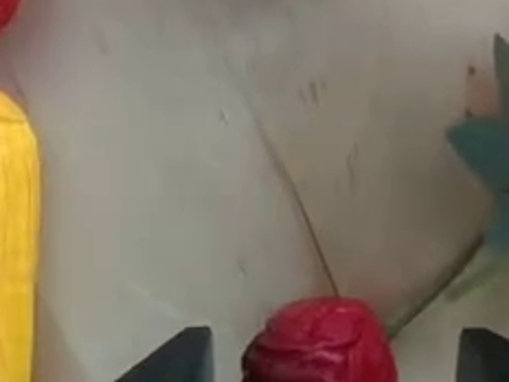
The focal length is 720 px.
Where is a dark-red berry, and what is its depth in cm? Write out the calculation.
Pixel: (317, 372)
Edges: (242, 364), (393, 364)
Apparent span = 393 - 242 = 151 px
Actual span ≈ 2.2 cm
Depth = focal length × actual span / apparent span = 720 × 2.2 / 151 = 10.5 cm
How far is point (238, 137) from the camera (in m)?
0.112
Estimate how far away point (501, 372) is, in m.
0.090
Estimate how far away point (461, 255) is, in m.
0.112
